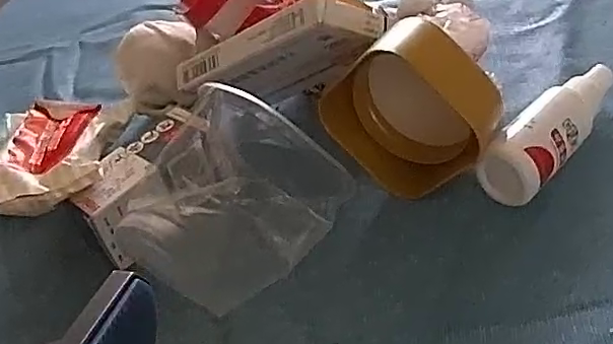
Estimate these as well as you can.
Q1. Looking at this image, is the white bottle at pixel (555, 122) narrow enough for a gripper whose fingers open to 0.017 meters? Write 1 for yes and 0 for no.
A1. 0

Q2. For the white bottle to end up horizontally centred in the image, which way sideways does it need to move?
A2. left

